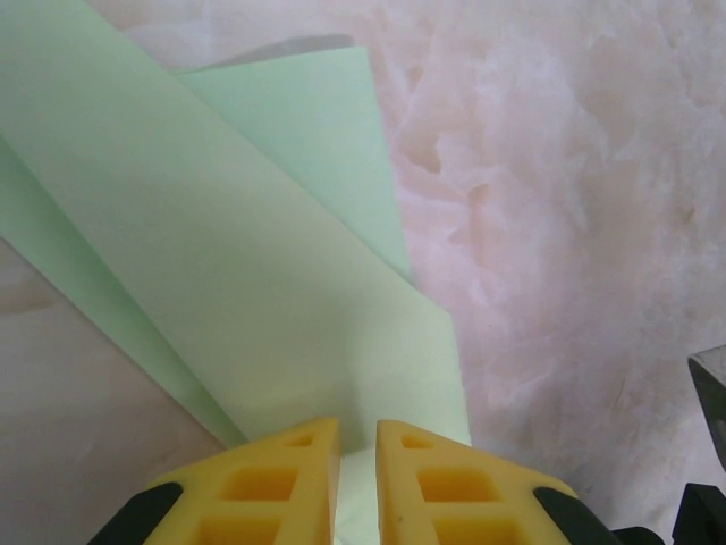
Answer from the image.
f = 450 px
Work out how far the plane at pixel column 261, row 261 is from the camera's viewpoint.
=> The distance from the camera to the plane at pixel column 261, row 261 comes out to 3.2 inches.
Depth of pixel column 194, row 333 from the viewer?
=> Pixel column 194, row 333 is at a depth of 3.1 inches.
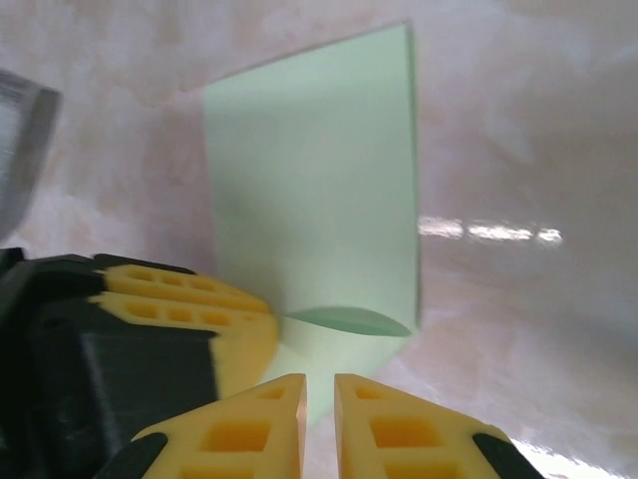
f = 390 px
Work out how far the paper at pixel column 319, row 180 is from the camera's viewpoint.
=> The distance from the camera to the paper at pixel column 319, row 180 comes out to 5.7 inches.
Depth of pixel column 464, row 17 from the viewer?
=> Pixel column 464, row 17 is at a depth of 4.5 inches.
